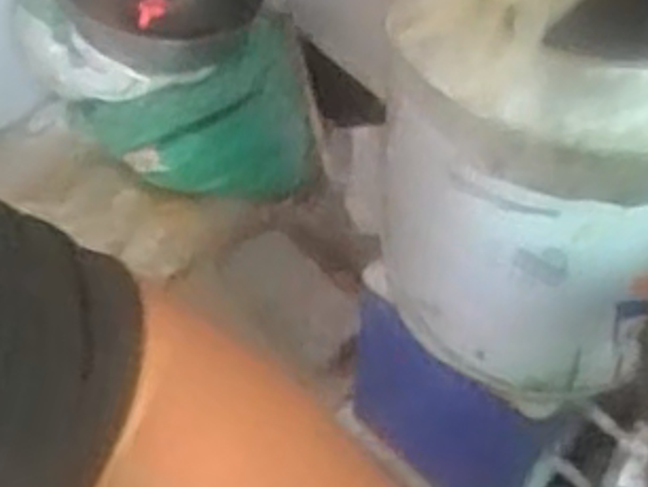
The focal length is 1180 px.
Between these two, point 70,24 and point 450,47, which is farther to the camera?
point 70,24

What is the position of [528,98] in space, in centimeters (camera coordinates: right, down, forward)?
(16.6, -11.9, 97.5)

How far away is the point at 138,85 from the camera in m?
1.797

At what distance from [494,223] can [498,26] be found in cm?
19.8

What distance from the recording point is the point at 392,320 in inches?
56.90

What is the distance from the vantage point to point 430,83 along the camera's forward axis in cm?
101.5

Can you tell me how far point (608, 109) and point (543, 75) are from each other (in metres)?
0.064

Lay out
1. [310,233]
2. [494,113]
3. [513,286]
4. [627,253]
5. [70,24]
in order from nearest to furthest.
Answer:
[494,113], [627,253], [513,286], [310,233], [70,24]

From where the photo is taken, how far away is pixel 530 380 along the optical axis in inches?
52.54

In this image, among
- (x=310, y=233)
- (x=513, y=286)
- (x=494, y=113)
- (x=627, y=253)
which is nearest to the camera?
(x=494, y=113)

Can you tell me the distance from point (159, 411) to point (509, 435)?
117.5 centimetres

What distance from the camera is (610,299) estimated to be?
3.844ft

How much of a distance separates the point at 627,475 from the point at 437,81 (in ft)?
1.828

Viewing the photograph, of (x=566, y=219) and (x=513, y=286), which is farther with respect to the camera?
(x=513, y=286)

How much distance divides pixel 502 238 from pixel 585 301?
118mm

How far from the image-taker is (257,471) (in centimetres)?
31.0

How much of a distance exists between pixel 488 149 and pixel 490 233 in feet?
0.492

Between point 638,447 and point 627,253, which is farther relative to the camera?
point 638,447

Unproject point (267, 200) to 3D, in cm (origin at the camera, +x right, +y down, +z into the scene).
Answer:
(-8.1, -6.3, 170.3)

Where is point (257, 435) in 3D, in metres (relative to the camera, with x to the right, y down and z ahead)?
(-0.018, 0.050, 0.319)

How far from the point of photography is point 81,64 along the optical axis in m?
1.840

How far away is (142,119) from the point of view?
178.5 centimetres

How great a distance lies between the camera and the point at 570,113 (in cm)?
95.4
